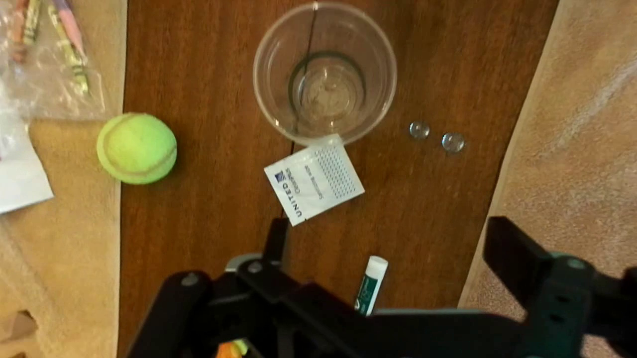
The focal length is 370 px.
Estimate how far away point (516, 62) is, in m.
0.336
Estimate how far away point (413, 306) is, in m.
0.371
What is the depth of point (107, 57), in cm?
35.8
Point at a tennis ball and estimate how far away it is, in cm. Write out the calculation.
Pixel: (137, 148)
Opposite edges: (96, 148), (176, 148)
Span in pixels = 176 − 96 = 80 px
Physical span ≈ 7.0 cm
Distance from the camera = focal length × physical span / span in pixels = 370 × 7.0 / 80 = 32.4 cm
